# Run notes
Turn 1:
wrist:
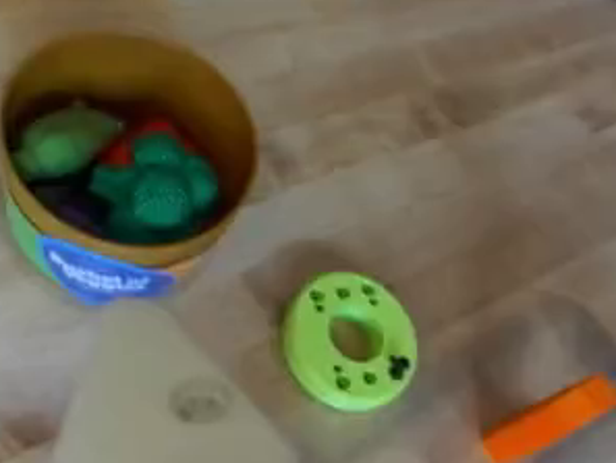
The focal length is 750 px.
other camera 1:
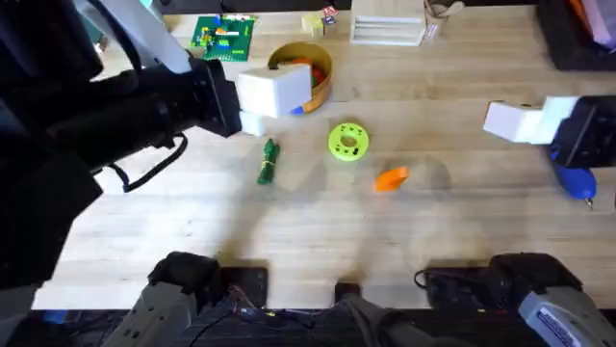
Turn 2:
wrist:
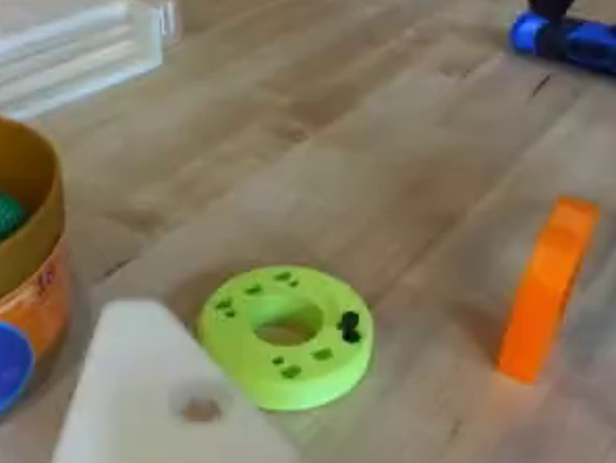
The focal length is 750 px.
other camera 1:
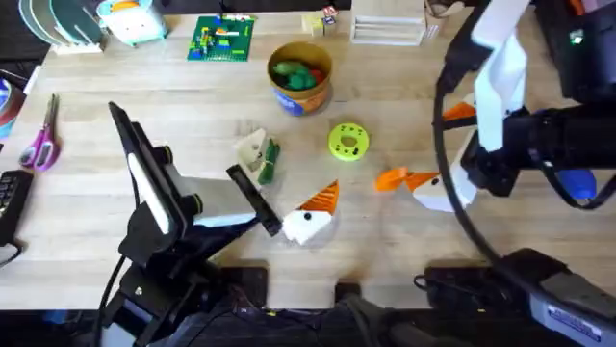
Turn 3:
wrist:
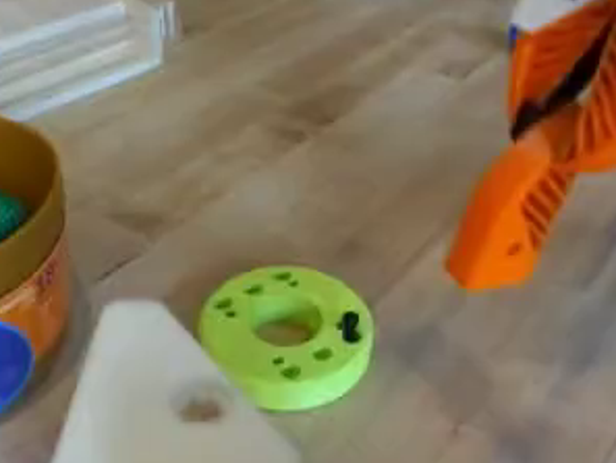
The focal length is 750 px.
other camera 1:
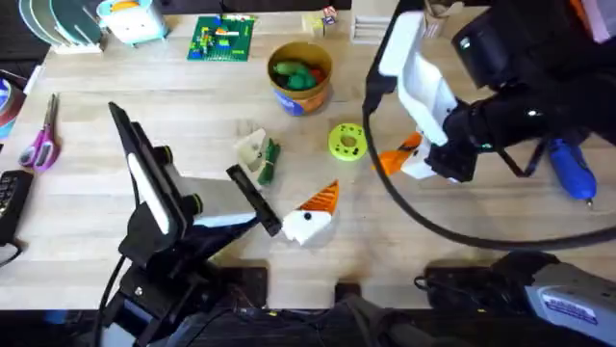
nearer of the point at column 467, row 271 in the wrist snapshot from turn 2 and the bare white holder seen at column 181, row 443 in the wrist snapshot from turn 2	The bare white holder seen at column 181, row 443 in the wrist snapshot from turn 2.
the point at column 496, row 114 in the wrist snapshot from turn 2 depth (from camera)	61 centimeters.
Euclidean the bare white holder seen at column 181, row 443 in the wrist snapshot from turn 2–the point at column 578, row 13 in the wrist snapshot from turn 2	80 centimeters.
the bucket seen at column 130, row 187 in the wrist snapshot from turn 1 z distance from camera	39 centimeters.
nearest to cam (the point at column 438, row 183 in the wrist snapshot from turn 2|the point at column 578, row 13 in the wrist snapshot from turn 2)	The point at column 438, row 183 in the wrist snapshot from turn 2.
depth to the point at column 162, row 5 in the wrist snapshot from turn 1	58 centimeters.
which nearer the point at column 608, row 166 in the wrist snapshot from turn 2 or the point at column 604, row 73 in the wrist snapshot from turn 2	The point at column 608, row 166 in the wrist snapshot from turn 2.
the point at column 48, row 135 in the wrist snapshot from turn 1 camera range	39 centimeters.
